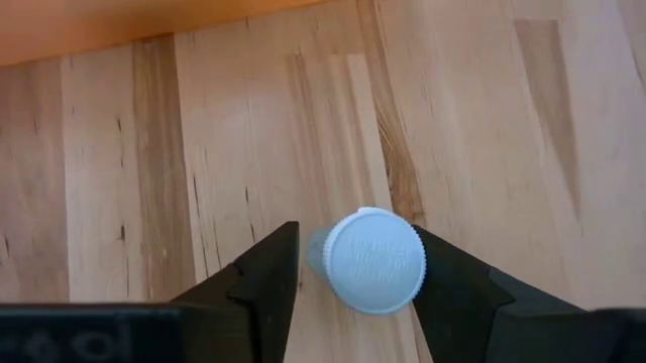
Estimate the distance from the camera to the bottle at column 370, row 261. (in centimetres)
8.3 cm
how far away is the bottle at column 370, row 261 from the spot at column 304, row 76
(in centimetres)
10.5 cm
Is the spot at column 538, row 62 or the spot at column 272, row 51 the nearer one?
The spot at column 272, row 51
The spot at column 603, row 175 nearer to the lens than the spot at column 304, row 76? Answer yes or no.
No
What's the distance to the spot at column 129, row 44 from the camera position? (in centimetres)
14.0 cm
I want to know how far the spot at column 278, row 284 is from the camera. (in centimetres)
7.5 cm
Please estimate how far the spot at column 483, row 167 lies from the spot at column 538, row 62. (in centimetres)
8.1 cm
